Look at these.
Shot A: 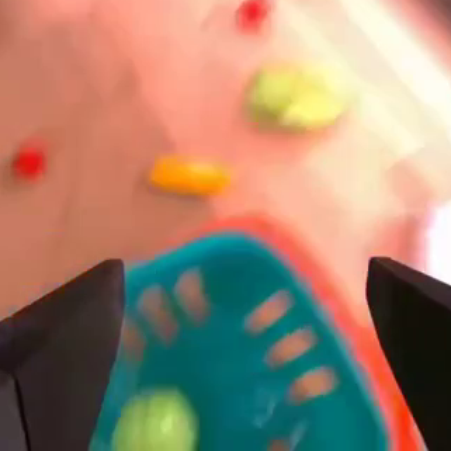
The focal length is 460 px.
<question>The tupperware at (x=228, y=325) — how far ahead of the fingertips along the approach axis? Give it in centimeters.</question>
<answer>18</answer>
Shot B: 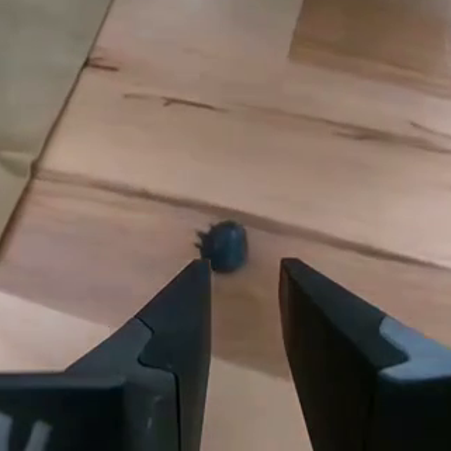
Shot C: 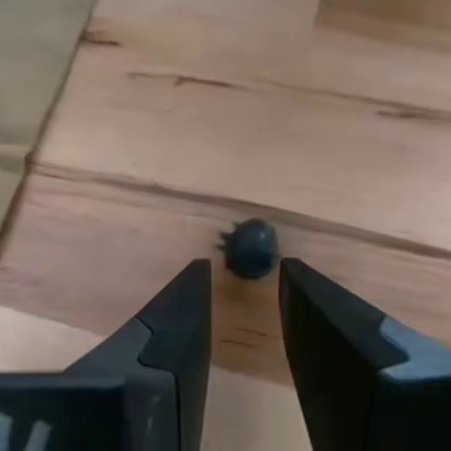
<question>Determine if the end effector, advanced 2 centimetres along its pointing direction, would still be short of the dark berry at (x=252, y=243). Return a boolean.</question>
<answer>False</answer>
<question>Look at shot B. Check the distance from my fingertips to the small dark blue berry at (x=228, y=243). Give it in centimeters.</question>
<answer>3</answer>
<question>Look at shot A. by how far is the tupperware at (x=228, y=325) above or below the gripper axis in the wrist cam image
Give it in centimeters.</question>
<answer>down by 15</answer>
